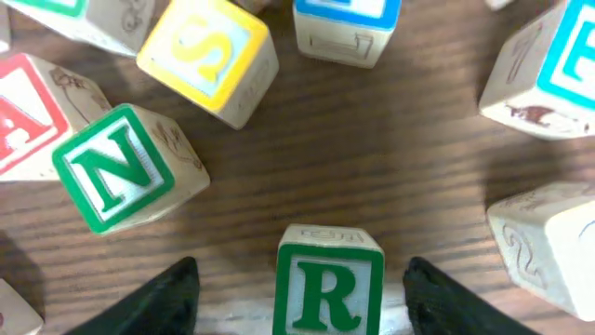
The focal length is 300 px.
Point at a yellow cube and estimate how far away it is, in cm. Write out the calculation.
Pixel: (207, 54)
Opposite edges: (160, 19), (268, 87)
Apparent size = sqrt((268 - 160)**2 + (87 - 19)**2) = 128 px
Real size ~ 4.0 cm
Distance = focal length * real size / apparent size = 300 * 4.0 / 128 = 9.4 cm
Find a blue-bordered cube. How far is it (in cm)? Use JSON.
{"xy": [344, 27], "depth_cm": 8.9}
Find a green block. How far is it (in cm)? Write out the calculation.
Pixel: (331, 256)
Opposite edges: (277, 279), (382, 284)
Apparent size = sqrt((382 - 277)**2 + (284 - 279)**2) = 105 px
Real size ~ 2.9 cm
Distance = focal length * real size / apparent size = 300 * 2.9 / 105 = 8.3 cm
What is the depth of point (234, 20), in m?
0.09
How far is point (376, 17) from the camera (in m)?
0.09
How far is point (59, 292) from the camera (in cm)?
12.0
